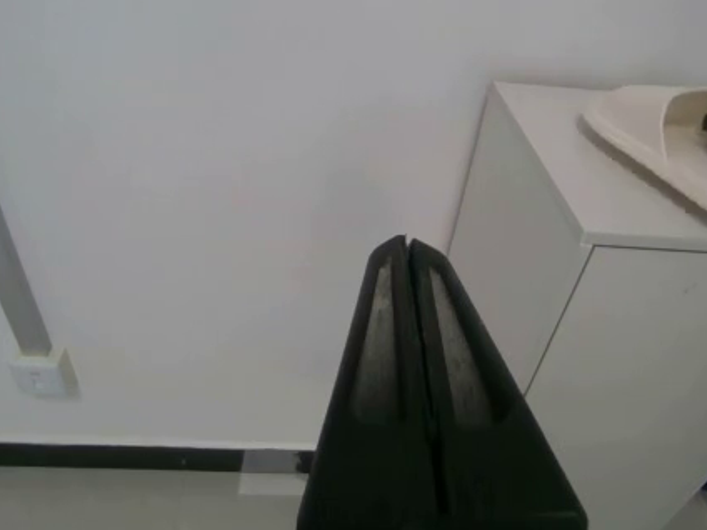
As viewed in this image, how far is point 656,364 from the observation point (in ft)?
1.586

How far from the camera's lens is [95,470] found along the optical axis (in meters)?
1.089

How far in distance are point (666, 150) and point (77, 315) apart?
2.690 ft

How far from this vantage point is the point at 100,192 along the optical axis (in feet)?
2.356

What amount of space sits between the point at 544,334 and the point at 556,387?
0.213 feet

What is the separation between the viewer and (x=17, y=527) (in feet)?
3.300

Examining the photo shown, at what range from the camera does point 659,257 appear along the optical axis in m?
0.403

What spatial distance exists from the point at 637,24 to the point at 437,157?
0.269 metres

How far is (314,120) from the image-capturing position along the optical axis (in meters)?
0.670

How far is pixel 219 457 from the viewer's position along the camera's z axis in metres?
1.085

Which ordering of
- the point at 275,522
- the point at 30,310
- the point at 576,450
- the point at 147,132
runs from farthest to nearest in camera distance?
the point at 275,522
the point at 30,310
the point at 147,132
the point at 576,450

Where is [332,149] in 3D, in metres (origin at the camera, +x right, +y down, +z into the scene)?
(-0.027, -0.146, 0.694)

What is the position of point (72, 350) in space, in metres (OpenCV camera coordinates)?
(-0.465, 0.142, 0.899)

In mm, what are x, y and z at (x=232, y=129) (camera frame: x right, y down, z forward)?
(-148, -166, 672)

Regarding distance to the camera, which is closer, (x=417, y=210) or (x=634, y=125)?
(x=634, y=125)

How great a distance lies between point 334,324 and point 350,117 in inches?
13.65

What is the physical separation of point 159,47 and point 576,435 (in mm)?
616

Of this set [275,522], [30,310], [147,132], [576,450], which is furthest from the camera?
[275,522]

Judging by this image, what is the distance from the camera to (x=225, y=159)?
694 mm

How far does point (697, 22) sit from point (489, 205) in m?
0.318

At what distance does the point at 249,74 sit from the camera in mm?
634

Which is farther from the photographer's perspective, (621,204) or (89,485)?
(89,485)

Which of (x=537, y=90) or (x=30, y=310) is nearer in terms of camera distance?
(x=537, y=90)
